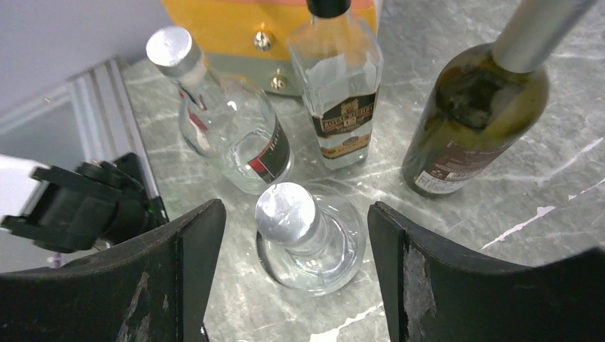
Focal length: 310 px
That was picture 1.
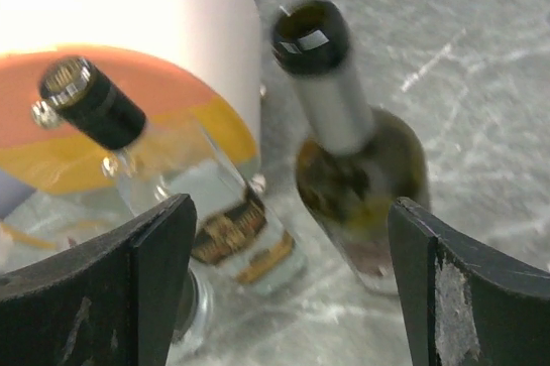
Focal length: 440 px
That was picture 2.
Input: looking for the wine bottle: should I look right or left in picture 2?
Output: Right.
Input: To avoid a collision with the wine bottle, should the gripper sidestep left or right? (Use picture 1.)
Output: Left.
